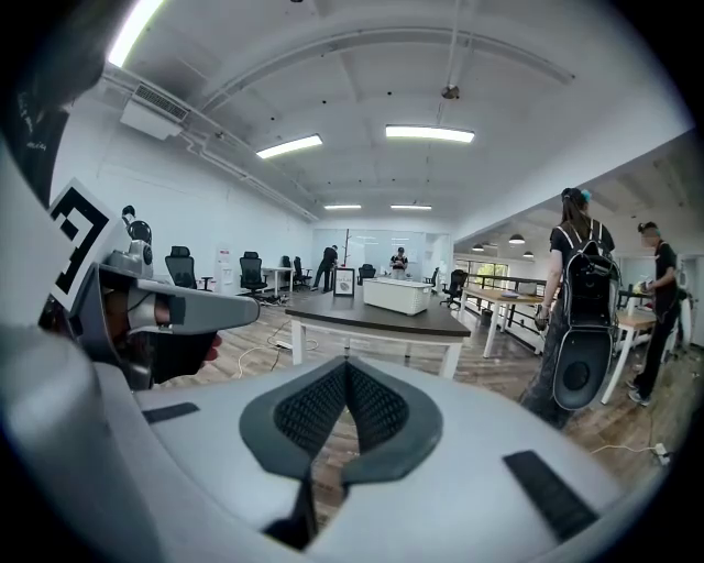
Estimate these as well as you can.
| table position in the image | (374, 320) |
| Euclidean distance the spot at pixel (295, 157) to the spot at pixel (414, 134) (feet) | 11 |
